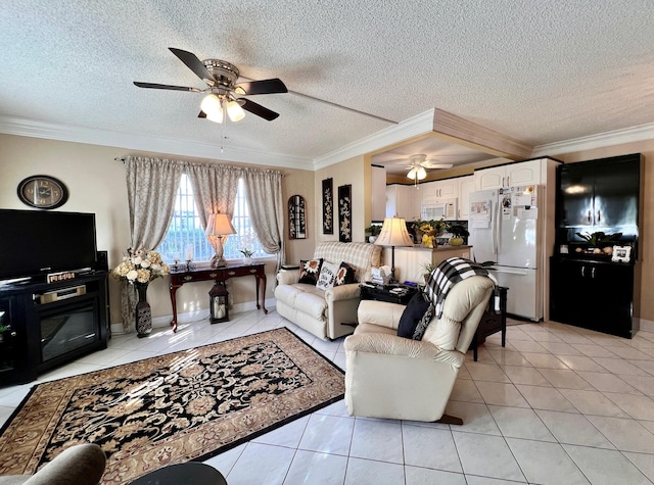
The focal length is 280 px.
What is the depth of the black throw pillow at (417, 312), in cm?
192.1
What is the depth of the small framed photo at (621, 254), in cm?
324.8
